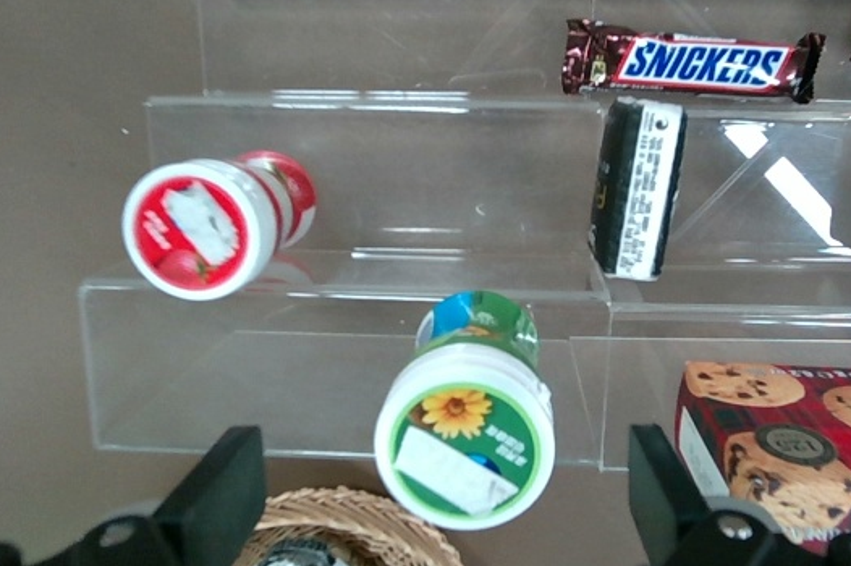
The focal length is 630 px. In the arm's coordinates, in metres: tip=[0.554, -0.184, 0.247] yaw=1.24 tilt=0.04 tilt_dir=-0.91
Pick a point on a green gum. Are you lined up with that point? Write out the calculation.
Green gum: pixel (465, 432)
Going straight down, the gripper lands at: (457, 383)
Error right in the image ≈ 0.002 m
Error up in the image ≈ -0.015 m
Image right, in the arm's axes = (cos(yaw), sin(yaw)) = (cos(1.24), sin(1.24)) = (0.325, 0.946)
Image up, in the arm's axes = (-sin(yaw), cos(yaw)) = (-0.946, 0.325)
Move = error right * image right + error up * image up = 0.002 * (0.325, 0.946) + (-0.015) * (-0.946, 0.325) = (0.015, -0.003) m
New position = tip + move = (0.554, -0.184) + (0.015, -0.003) = (0.569, -0.187) m
Distance to move = sqrt(0.015^2 + (-0.003)^2) = 0.015 m
Lined up (within 0.02 m)? 0.015 < 0.02, so yes
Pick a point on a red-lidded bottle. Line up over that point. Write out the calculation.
Red-lidded bottle: pixel (212, 225)
Going straight down, the gripper lands at: (457, 383)
Error right in the image ≈ -0.098 m
Error up in the image ≈ 0.038 m
Image right, in the arm's axes = (cos(yaw), sin(yaw)) = (cos(1.24), sin(1.24)) = (0.325, 0.946)
Image up, in the arm's axes = (-sin(yaw), cos(yaw)) = (-0.946, 0.325)
Move = error right * image right + error up * image up = -0.098 * (0.325, 0.946) + 0.038 * (-0.946, 0.325) = (-0.068, -0.080) m
New position = tip + move = (0.554, -0.184) + (-0.068, -0.080) = (0.486, -0.264) m
Distance to move = sqrt((-0.068)^2 + (-0.080)^2) = 0.105 m
Lined up to begin with (within 0.02 m)? 0.105 >= 0.02, so no
